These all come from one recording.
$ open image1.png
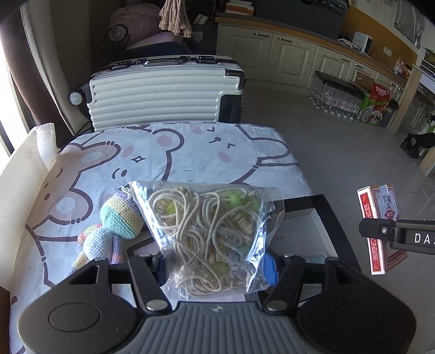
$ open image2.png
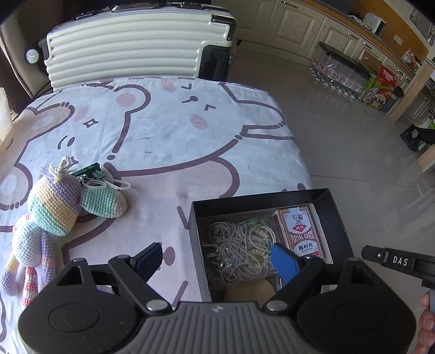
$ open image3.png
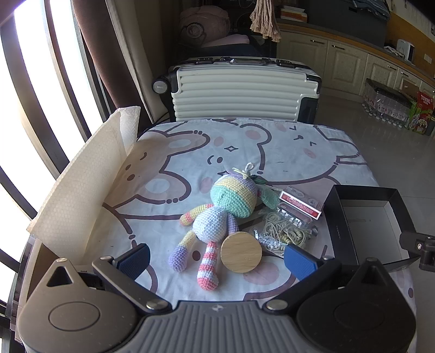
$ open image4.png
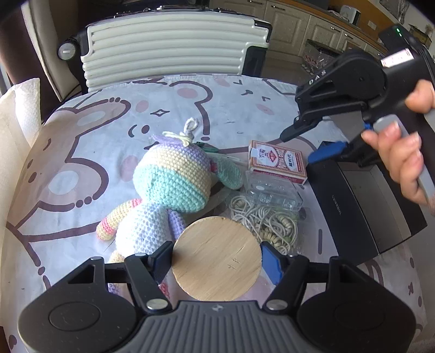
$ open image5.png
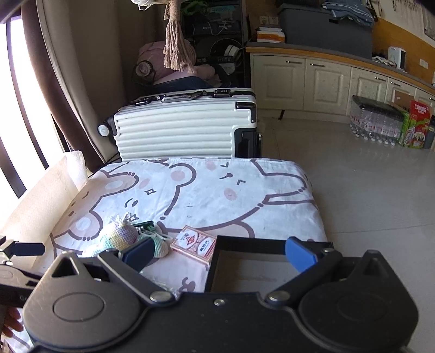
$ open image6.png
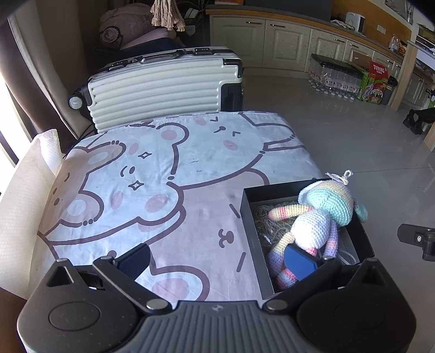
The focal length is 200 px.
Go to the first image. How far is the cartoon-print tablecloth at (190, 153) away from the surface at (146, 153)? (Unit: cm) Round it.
12
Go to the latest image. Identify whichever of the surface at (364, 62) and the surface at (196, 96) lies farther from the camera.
surface at (364, 62)
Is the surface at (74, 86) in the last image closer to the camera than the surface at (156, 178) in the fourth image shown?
Nope
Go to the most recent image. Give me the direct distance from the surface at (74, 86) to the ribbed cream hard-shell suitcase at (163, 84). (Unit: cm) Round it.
33
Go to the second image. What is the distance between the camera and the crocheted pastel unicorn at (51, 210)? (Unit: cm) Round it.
18
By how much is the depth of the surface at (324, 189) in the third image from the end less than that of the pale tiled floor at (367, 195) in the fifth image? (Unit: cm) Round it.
43
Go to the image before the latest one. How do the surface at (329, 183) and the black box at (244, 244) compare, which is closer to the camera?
black box at (244, 244)
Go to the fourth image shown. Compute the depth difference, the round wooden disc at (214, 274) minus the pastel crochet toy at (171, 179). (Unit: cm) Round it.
-6
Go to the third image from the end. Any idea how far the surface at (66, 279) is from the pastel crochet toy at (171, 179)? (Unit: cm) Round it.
14
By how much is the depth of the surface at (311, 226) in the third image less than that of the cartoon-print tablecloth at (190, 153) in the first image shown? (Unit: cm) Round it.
15
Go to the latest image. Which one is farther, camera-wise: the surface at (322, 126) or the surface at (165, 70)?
surface at (322, 126)
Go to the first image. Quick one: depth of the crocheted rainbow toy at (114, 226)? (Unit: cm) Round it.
30
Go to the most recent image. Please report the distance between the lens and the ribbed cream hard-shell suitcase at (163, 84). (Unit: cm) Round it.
49
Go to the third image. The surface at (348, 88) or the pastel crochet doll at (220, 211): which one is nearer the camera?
pastel crochet doll at (220, 211)
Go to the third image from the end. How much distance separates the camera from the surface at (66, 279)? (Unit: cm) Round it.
6
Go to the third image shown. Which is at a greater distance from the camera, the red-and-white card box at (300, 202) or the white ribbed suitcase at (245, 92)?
white ribbed suitcase
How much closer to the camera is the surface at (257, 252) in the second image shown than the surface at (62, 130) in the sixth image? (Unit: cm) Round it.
25
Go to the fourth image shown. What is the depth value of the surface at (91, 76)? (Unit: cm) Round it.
36
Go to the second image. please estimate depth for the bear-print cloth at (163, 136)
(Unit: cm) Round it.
33
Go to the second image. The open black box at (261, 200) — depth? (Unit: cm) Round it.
25
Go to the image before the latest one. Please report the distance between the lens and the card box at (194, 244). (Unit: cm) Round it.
37
